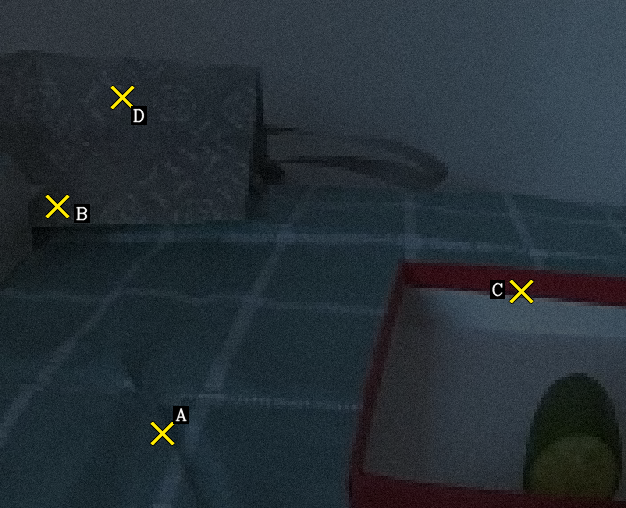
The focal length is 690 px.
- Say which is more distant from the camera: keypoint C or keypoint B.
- keypoint B
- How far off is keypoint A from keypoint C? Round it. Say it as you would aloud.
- twenty centimetres
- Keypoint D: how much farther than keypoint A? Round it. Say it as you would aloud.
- twenty-three centimetres
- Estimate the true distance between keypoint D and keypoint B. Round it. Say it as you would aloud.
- nine centimetres
